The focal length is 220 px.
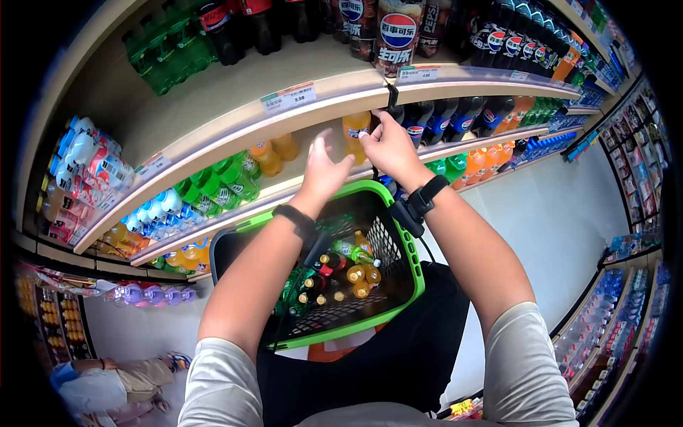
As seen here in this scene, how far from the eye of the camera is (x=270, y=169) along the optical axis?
0.56 m

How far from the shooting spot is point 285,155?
1.919 feet

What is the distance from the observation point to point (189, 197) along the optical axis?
45.2 cm

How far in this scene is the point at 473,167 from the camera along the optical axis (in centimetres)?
78.2

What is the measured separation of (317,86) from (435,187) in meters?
0.24

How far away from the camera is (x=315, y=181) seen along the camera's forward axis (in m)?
0.35

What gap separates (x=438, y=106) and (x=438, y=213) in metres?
0.35

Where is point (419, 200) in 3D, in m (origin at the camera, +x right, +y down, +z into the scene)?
(0.108, -0.023, 0.294)

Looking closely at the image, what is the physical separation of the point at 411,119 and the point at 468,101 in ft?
0.56

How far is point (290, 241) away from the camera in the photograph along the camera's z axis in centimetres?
30.5

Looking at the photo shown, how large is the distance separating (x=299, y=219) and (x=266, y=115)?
0.554 ft

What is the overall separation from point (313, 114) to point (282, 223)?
6.78 inches

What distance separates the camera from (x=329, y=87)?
1.011ft

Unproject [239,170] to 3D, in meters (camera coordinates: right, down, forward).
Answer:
(-0.246, -0.112, 0.471)

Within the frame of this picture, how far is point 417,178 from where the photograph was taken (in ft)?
0.96

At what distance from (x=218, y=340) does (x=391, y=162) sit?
1.109 feet

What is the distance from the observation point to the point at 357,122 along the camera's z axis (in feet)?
1.42

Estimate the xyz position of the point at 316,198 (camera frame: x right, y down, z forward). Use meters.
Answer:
(-0.041, -0.029, 0.343)
